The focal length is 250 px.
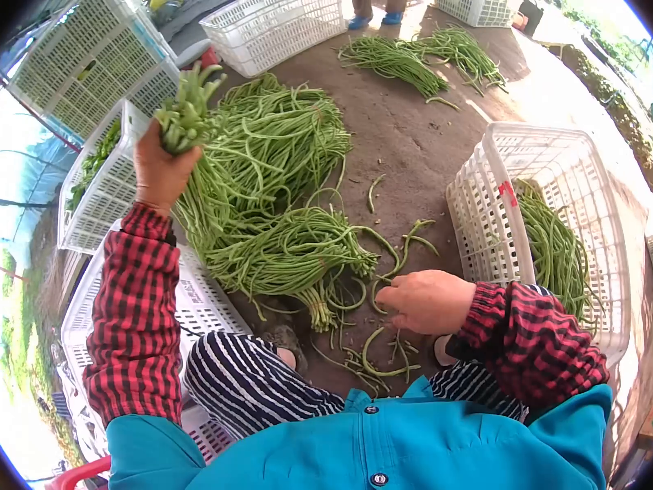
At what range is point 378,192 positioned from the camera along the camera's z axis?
0.728m

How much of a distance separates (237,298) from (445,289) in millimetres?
603

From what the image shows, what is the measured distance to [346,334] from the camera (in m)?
0.654

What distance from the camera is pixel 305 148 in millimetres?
622

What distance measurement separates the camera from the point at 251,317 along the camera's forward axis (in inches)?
26.66

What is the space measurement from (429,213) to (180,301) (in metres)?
0.703

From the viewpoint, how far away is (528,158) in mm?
484

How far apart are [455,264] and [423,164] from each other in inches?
12.75

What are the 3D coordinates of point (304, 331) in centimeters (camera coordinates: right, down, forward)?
(-6.1, 24.2, 67.4)

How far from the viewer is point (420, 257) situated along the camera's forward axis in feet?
2.174

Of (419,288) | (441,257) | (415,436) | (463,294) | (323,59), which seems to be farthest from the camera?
(323,59)

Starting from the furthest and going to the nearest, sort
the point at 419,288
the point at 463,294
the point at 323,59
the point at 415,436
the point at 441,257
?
the point at 323,59 > the point at 441,257 > the point at 419,288 > the point at 463,294 > the point at 415,436

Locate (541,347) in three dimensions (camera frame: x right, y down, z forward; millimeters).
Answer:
(214, 101, 164)

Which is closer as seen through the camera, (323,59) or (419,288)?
(419,288)

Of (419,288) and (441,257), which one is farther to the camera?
(441,257)

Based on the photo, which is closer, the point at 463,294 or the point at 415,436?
the point at 415,436

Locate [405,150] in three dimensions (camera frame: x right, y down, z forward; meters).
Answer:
(0.251, -0.304, 0.736)

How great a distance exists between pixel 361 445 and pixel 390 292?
6.82 inches

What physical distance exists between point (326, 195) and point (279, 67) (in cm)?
69.2

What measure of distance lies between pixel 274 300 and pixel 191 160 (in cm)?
51.0

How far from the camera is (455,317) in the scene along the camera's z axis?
0.218 m

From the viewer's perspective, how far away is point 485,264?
1.642 feet

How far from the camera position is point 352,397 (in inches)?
15.20
